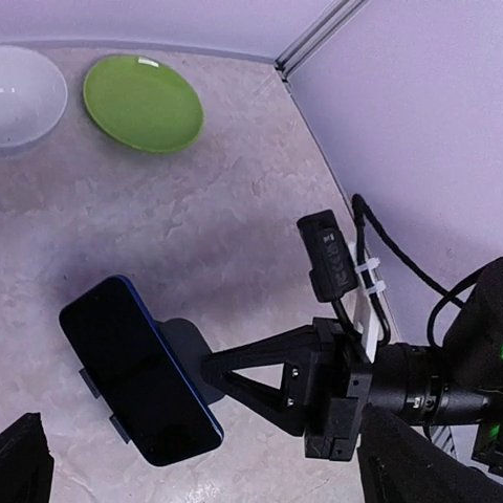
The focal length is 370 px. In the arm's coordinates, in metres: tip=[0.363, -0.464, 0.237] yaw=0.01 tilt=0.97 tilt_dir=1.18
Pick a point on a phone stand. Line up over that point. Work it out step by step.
Phone stand: at (184, 340)
Spot straight below the gripper: (69, 410)
Gap right in the image: about 0.062 m
Gap up in the image: about 0.052 m
Image right, in the arm's axes = (cos(yaw), sin(yaw)) = (cos(0.01), sin(0.01)) = (1.000, 0.010)
Image up, in the arm's axes = (-sin(yaw), cos(yaw)) = (-0.010, 1.000)
Move = gap right * image right + gap up * image up = 0.062 * (1.000, 0.010) + 0.052 * (-0.010, 1.000) = (0.061, 0.053) m
New position = tip + move = (0.363, -0.464) + (0.061, 0.053) = (0.424, -0.411) m
Distance to move = sqrt(0.061^2 + 0.053^2) = 0.081 m
Lined up already (within 0.02 m)? 0.081 >= 0.02, so no
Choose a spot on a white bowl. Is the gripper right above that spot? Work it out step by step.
White bowl: at (3, 94)
Spot straight below the gripper: (69, 410)
Gap right in the image: about -0.110 m
Gap up in the image: about 0.274 m
Image right, in the arm's axes = (cos(yaw), sin(yaw)) = (cos(0.01), sin(0.01)) = (1.000, 0.010)
Image up, in the arm's axes = (-sin(yaw), cos(yaw)) = (-0.010, 1.000)
Move = gap right * image right + gap up * image up = -0.110 * (1.000, 0.010) + 0.274 * (-0.010, 1.000) = (-0.113, 0.273) m
New position = tip + move = (0.363, -0.464) + (-0.113, 0.273) = (0.250, -0.191) m
Distance to move = sqrt((-0.113)^2 + 0.273^2) = 0.295 m
Lined up (within 0.02 m)? 0.295 >= 0.02, so no
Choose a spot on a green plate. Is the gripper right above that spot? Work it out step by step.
Green plate: at (143, 104)
Spot straight below the gripper: (69, 410)
Gap right in the image: about 0.043 m
Gap up in the image: about 0.335 m
Image right, in the arm's axes = (cos(yaw), sin(yaw)) = (cos(0.01), sin(0.01)) = (1.000, 0.010)
Image up, in the arm's axes = (-sin(yaw), cos(yaw)) = (-0.010, 1.000)
Move = gap right * image right + gap up * image up = 0.043 * (1.000, 0.010) + 0.335 * (-0.010, 1.000) = (0.040, 0.335) m
New position = tip + move = (0.363, -0.464) + (0.040, 0.335) = (0.403, -0.129) m
Distance to move = sqrt(0.040^2 + 0.335^2) = 0.337 m
Lined up (within 0.02 m)? 0.337 >= 0.02, so no
